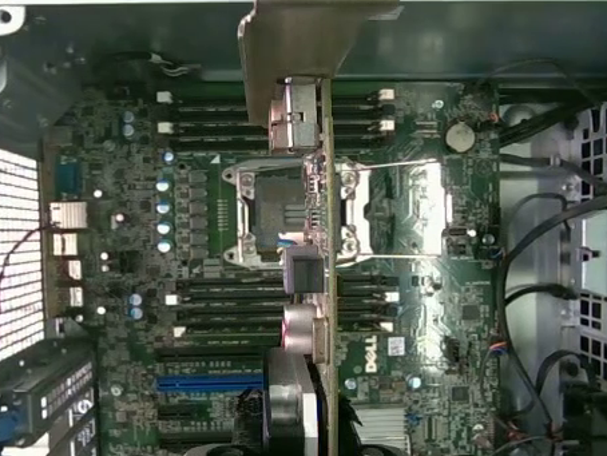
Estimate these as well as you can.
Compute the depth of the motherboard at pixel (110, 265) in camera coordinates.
Around 35.2 cm
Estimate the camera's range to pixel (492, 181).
Around 37.9 cm
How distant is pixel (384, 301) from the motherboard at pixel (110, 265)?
Around 18.9 cm
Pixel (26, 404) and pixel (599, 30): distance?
Around 34.3 cm
